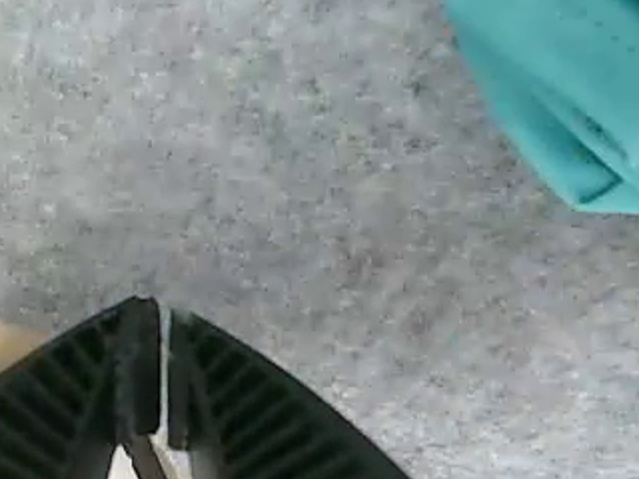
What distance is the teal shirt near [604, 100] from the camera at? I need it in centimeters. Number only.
12.5
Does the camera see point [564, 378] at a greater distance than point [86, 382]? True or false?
True.
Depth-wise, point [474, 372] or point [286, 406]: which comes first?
point [286, 406]
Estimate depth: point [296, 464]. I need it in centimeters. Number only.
10.1
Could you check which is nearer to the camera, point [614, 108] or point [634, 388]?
point [614, 108]
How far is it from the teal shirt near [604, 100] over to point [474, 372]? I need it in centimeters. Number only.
10.9
